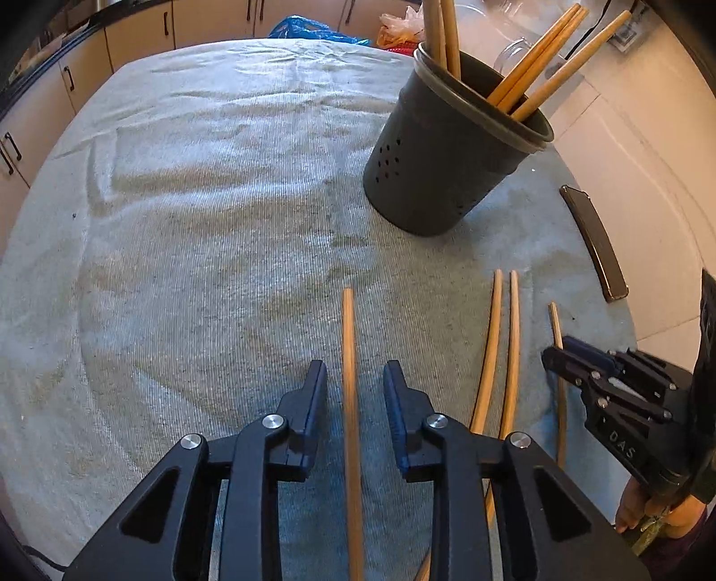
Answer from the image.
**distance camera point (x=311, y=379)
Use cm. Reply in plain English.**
Around 10.8 cm.

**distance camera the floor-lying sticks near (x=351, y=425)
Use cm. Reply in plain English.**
Around 12.2 cm.

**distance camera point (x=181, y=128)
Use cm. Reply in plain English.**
Around 15.8 cm.

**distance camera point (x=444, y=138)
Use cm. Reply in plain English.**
Around 10.4 cm.

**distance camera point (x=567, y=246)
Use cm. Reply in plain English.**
Around 22.6 cm.

